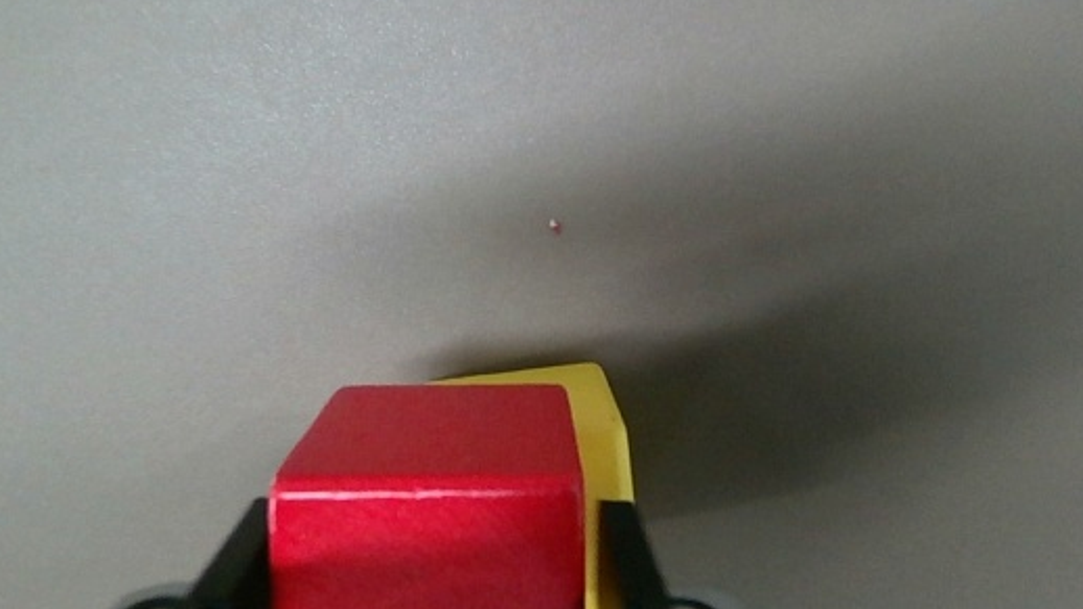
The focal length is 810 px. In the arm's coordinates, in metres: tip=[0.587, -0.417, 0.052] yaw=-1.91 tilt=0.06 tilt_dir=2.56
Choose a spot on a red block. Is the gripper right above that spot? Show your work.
Red block: pixel (429, 572)
Where the gripper would land: (442, 539)
Error right in the picture: about 0.002 m
Error up in the picture: about 0.013 m (measured parallel to the ground, though from here the point appears below the landing spot)
Picture right, in the arm's axes = (cos(yaw), sin(yaw)) = (cos(-1.91), sin(-1.91)) = (-0.333, -0.943)
Picture up, in the arm's axes = (-sin(yaw), cos(yaw)) = (0.943, -0.333)
Move = error right * picture right + error up * picture up = 0.002 * (-0.333, -0.943) + 0.013 * (0.943, -0.333) = (0.012, -0.006) m
Target = tip + move = (0.587, -0.417) + (0.012, -0.006) = (0.599, -0.423) m
Distance to move = sqrt(0.012^2 + (-0.006)^2) = 0.013 m
Lined up (within 0.02 m)? 0.013 < 0.02, so yes
